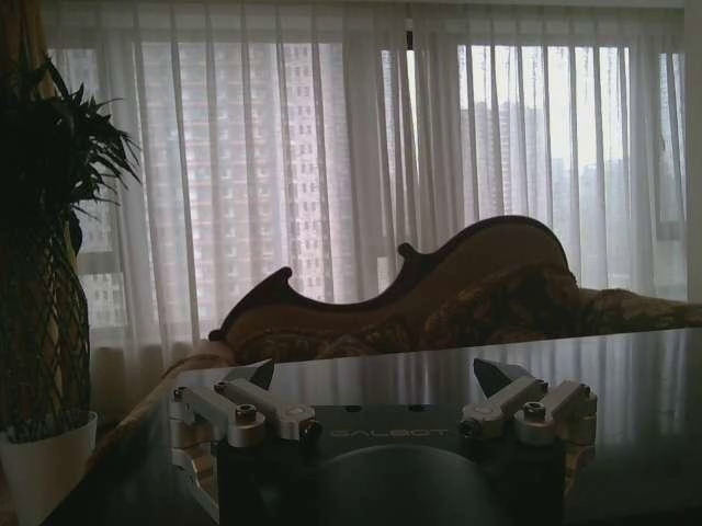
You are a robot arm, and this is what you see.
> Please report the distance between the lens and the point at x=120, y=255. (in meters) Leave out the unit.
2.39
> Camera-to-point at x=370, y=171 range in meters? Leave out the unit.
2.55
> How far away does the point at x=649, y=70 sit from the point where this was shot in meters? Leave out the unit.
2.79
> What's the distance to the point at x=655, y=122 from the camera position in meters? Leave out the unit.
2.81
> Is the point at x=91, y=210 further back in the scene than the point at x=624, y=50?
No.
> Camera distance of the point at x=146, y=38 in meters? Leave out the unit.
2.34
> Judging from the image, how far is the point at x=146, y=38 from the point at x=624, y=50 in meters? Leave out the unit.
2.91
